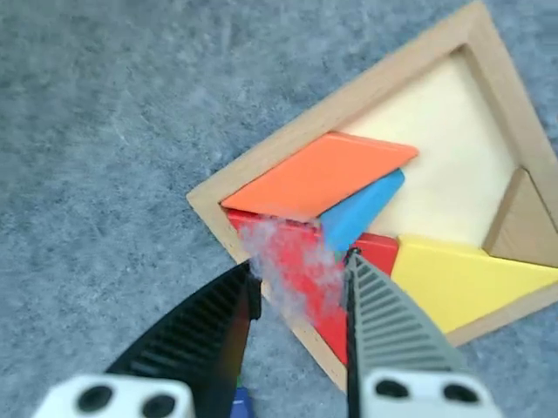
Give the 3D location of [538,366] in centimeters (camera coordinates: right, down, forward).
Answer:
(11.8, 7.1, 17.8)

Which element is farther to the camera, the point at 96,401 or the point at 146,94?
the point at 146,94

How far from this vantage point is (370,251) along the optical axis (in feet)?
0.499

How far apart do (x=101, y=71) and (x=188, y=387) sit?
0.391 feet

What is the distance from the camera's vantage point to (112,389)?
0.074 m

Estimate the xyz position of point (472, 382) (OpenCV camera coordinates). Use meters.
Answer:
(0.036, 0.032, 0.073)

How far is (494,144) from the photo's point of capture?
14.2 cm

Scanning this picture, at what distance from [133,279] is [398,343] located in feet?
0.419

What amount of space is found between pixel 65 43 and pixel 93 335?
12.9 centimetres

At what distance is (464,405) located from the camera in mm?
69

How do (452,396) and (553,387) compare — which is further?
(553,387)

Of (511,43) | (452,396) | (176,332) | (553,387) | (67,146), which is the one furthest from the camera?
(553,387)

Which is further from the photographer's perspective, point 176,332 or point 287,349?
point 287,349

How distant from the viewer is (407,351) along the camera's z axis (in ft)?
0.274

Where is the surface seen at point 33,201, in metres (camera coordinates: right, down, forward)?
(-0.103, -0.003, 0.165)

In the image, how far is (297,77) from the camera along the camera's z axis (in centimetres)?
14.1

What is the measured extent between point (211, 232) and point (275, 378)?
0.082 metres

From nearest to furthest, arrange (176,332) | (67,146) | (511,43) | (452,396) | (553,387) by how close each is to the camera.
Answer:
1. (452,396)
2. (176,332)
3. (511,43)
4. (67,146)
5. (553,387)

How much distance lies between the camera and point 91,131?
153 millimetres

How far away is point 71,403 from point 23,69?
0.423 ft

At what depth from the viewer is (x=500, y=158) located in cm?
14.4

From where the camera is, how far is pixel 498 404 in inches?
7.41
